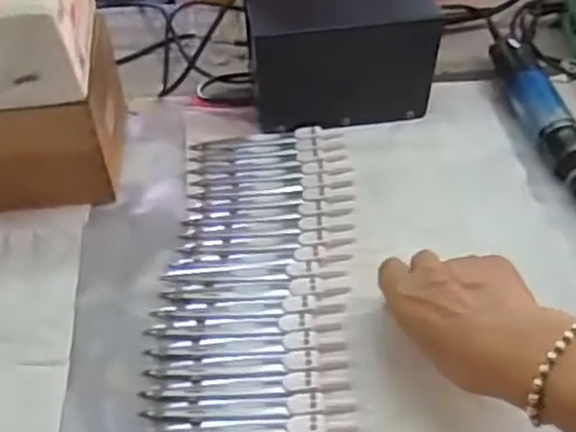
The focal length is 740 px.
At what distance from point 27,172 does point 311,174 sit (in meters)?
0.225

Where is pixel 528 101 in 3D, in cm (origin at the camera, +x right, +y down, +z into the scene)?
(21.4, -10.2, 64.2)

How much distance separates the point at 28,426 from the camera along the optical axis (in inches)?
18.07

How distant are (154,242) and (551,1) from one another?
0.495 metres

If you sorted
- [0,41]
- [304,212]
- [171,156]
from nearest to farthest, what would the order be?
1. [0,41]
2. [304,212]
3. [171,156]

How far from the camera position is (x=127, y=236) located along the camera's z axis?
22.54 inches

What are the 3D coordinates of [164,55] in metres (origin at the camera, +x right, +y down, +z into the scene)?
(-0.126, -0.164, 0.764)

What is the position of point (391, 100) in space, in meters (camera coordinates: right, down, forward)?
(0.093, -0.104, 0.661)

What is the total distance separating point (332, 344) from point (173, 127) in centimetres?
27.5

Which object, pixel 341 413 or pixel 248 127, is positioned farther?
pixel 248 127

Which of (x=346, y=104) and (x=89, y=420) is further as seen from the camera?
(x=346, y=104)

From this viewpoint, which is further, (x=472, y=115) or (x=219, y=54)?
(x=219, y=54)

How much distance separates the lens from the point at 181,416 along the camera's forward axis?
457mm

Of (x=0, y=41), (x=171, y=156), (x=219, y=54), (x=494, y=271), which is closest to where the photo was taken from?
(x=494, y=271)

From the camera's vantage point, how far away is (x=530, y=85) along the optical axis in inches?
25.50

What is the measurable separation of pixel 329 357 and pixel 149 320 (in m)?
0.128

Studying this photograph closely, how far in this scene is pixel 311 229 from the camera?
0.567m

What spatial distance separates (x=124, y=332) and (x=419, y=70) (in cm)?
33.7

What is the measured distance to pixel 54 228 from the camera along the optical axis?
577 millimetres

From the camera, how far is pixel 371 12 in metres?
0.622

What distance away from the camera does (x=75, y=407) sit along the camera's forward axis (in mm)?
468

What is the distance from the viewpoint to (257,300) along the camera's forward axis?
0.519 meters

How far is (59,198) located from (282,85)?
0.206 meters
